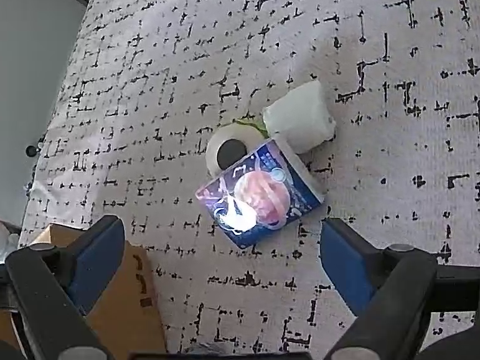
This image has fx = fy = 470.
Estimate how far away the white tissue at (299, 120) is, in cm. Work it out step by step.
Actual size ≈ 4.0 cm
Edges: (272, 135), (326, 106)
Apparent size = √((326 − 272)² + (135 − 106)²) = 61 px
Depth = focal length × actual size / apparent size = 470 × 4.0 / 61 = 30.8 cm
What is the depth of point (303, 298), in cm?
26.8
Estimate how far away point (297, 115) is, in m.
0.298
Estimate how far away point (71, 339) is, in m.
0.061
